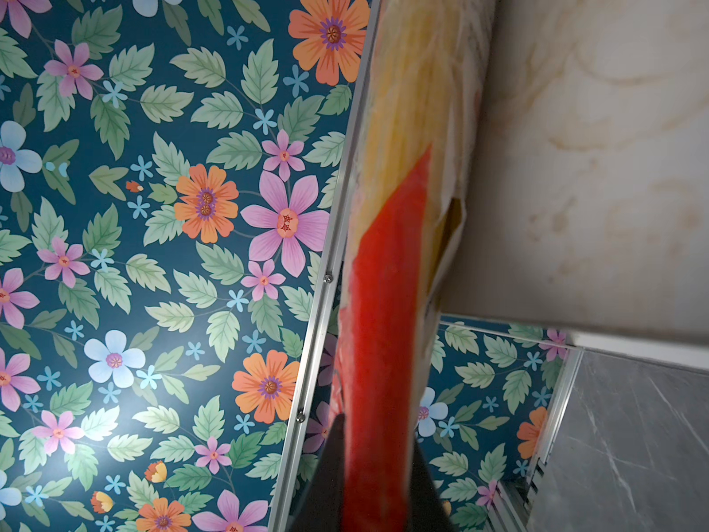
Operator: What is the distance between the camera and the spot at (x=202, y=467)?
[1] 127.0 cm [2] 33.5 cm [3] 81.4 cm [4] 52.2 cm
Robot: [4] 52.2 cm
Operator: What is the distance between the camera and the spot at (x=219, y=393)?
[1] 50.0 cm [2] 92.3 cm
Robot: [1] 50.0 cm
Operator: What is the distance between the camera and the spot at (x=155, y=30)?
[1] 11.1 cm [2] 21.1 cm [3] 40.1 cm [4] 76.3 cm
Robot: [3] 40.1 cm
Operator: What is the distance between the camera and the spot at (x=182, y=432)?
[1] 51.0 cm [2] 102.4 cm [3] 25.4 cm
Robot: [1] 51.0 cm
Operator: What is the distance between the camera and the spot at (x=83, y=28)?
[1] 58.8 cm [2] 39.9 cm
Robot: [2] 39.9 cm
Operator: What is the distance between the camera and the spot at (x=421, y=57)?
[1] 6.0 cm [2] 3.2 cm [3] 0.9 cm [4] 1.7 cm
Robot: [1] 6.0 cm
